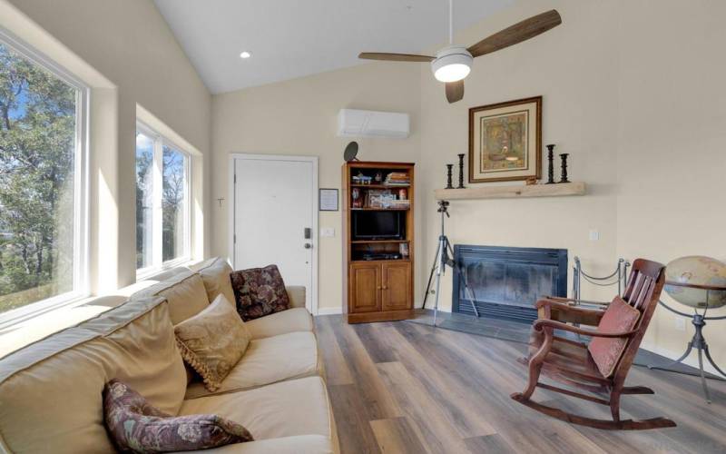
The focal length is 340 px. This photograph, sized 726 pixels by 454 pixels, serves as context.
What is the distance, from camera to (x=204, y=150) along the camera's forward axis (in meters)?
3.94

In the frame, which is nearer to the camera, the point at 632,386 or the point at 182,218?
the point at 632,386

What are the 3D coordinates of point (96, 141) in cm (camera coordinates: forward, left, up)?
(197, 156, 50)

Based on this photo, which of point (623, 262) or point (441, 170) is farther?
point (441, 170)

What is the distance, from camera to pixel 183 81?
126 inches

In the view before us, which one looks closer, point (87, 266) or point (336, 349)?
point (87, 266)

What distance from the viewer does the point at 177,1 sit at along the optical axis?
2.52 meters

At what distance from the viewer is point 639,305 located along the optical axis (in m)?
2.10

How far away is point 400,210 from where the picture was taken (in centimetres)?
441

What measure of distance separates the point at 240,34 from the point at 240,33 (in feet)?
0.10

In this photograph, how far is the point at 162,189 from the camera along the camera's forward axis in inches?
123

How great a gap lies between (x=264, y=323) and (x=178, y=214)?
179cm

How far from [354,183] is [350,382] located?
2404mm

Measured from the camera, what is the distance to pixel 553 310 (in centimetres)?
264

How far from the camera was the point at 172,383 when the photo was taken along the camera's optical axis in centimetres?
134

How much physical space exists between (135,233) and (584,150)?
4.19 meters

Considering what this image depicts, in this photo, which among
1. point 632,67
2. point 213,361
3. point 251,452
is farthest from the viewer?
point 632,67

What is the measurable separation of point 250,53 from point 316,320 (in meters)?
3.13

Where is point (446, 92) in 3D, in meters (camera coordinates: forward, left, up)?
(2.73, -0.68, 1.09)

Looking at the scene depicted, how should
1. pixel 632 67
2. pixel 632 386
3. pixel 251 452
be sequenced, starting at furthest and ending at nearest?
pixel 632 67 > pixel 632 386 > pixel 251 452

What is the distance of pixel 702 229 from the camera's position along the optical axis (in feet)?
9.04

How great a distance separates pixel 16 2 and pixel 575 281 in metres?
4.45

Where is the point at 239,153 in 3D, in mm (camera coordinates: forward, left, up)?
(4258, 1562, 921)
